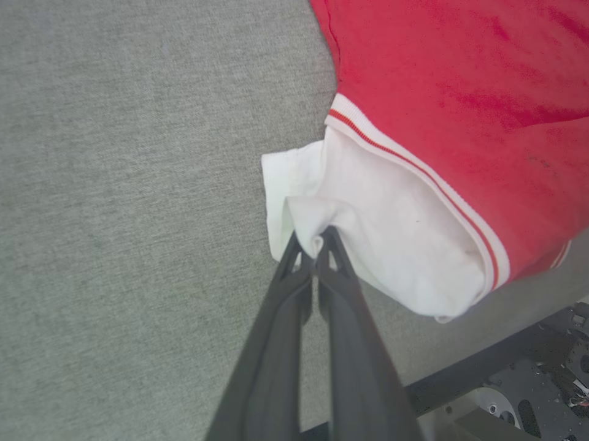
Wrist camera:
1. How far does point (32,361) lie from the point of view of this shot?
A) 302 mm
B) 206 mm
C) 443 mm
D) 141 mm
D
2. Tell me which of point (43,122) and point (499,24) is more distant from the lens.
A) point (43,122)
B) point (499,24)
B
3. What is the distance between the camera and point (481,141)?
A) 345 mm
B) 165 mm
B
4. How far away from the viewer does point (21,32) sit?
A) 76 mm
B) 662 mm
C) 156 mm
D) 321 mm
C
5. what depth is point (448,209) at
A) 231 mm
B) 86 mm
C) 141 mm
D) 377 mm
C
